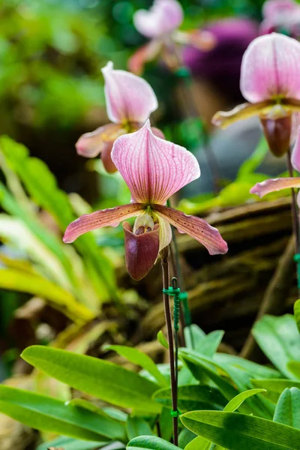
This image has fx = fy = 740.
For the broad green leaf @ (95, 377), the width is 23 mm.
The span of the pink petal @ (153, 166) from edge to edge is 45 mm.
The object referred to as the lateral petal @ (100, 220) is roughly 46 mm long.
